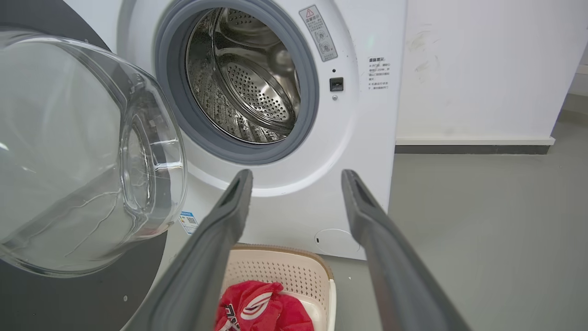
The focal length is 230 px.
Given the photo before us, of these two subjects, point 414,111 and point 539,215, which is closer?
point 539,215

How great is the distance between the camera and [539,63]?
726 mm

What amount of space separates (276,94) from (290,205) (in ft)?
1.475

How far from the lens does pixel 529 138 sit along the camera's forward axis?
0.858m

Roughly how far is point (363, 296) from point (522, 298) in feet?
1.183

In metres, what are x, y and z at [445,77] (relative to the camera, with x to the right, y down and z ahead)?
(0.575, -0.320, 0.828)

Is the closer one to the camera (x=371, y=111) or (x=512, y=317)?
(x=371, y=111)

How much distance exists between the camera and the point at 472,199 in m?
0.753

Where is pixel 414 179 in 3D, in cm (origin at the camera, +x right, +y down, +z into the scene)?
(48.2, 6.1, 88.2)

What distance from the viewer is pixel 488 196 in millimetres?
749

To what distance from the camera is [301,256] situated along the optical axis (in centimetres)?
51.2

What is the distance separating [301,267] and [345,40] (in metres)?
0.470

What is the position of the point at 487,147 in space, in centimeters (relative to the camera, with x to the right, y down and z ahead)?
(81.3, -6.7, 91.3)

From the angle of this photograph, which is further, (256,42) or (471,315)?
(256,42)

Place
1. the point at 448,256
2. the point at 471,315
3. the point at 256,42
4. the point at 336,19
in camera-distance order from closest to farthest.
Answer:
1. the point at 336,19
2. the point at 471,315
3. the point at 448,256
4. the point at 256,42

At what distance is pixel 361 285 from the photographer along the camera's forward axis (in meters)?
0.577

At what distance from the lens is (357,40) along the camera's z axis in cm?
32.4

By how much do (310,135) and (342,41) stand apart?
6.90 inches

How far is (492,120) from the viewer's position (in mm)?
860

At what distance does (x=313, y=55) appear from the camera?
14.53 inches

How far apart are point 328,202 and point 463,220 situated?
1.622 ft

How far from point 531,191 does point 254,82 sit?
103.4 centimetres

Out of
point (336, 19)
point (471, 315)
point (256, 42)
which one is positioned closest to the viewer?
point (336, 19)
